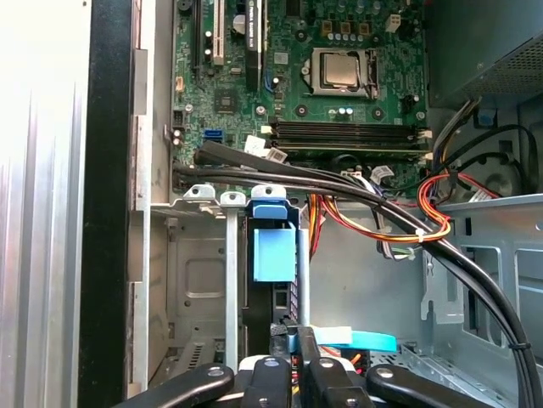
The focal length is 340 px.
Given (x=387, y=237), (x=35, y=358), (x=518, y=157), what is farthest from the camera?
(x=518, y=157)

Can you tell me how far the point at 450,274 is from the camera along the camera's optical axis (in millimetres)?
273

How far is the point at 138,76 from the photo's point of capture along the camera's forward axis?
154 mm

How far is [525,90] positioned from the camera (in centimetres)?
30.1

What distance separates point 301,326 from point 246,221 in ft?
0.187

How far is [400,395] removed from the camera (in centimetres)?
9.4

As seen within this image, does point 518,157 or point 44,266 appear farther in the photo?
point 518,157

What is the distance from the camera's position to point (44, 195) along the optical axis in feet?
1.013

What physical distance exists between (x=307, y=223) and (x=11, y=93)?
0.993ft

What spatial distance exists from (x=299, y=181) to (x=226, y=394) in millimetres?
164

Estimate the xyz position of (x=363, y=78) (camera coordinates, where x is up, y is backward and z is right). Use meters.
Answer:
(0.124, -0.321, 0.088)

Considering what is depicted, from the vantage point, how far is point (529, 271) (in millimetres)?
264

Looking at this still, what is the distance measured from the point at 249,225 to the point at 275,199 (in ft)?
0.060

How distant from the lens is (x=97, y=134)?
0.145m

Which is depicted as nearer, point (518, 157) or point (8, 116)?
point (8, 116)

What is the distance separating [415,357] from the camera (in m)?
0.291

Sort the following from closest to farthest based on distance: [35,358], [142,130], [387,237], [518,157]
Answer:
[142,130] < [387,237] < [35,358] < [518,157]

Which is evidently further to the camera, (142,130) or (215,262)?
(215,262)

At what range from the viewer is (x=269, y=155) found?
9.85 inches

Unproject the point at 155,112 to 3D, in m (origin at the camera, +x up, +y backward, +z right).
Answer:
(0.073, -0.256, -0.089)

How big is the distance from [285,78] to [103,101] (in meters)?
0.207

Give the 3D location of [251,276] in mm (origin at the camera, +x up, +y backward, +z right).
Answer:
(-34, -167, -10)

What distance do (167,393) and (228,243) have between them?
0.084 metres
